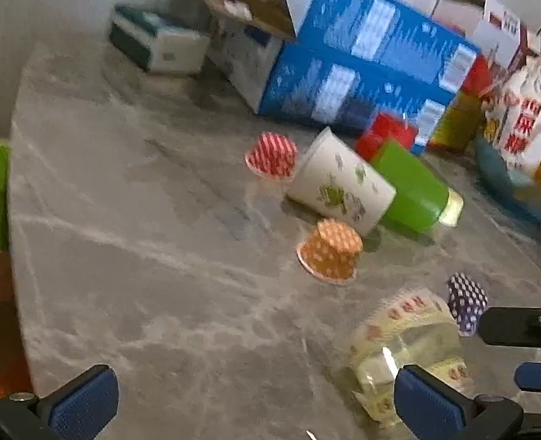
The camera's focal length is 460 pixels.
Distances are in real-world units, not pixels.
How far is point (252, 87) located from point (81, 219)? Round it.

Point (81, 219) lies at a distance from point (252, 87) of about 14 in.

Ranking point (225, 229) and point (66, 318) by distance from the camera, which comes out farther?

Between point (225, 229) and point (66, 318), the more distant from the lens is point (225, 229).

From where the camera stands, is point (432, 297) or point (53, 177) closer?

Between point (53, 177) and point (432, 297), the nearer to the camera turns out to be point (432, 297).

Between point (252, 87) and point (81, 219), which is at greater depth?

Between point (252, 87) and point (81, 219), the greater distance from the camera belongs to point (252, 87).

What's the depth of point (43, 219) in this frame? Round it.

In this image, the depth of point (43, 219) is roughly 11 in.

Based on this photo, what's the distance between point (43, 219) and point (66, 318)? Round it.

Point (66, 318) lies at a distance from point (43, 219) of about 3 in.

